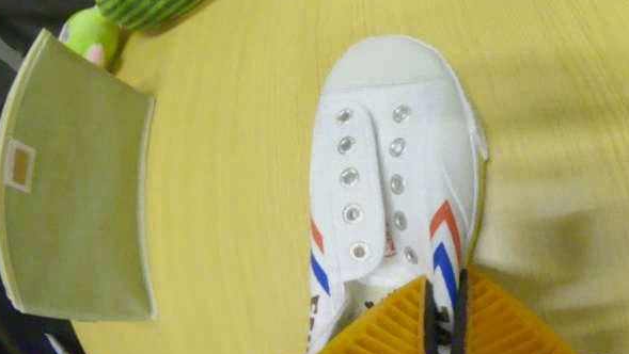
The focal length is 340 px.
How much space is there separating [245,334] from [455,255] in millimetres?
177

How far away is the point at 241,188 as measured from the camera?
25.2 centimetres

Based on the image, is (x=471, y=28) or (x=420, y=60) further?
(x=471, y=28)

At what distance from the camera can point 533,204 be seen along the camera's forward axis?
14.0 cm

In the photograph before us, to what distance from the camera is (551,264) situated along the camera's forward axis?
0.419 feet

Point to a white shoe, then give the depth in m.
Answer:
(392, 179), 0.149 m

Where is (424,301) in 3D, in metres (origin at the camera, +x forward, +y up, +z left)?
(0.120, -0.056, -0.038)

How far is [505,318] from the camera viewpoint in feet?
0.323

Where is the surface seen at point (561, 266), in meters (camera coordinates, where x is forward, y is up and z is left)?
(0.125, -0.053, -0.109)

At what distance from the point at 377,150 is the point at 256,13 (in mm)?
254

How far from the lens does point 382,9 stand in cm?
23.1

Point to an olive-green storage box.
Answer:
[72, 200]

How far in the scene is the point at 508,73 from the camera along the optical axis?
16.4 centimetres

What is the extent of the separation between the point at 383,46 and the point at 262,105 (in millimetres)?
122

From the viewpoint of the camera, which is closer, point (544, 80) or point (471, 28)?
point (544, 80)

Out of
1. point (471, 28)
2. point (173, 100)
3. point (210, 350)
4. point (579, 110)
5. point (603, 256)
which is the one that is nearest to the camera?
point (603, 256)

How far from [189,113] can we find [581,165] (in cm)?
32.2

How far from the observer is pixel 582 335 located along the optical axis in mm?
109

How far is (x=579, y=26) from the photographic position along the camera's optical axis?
14.5cm
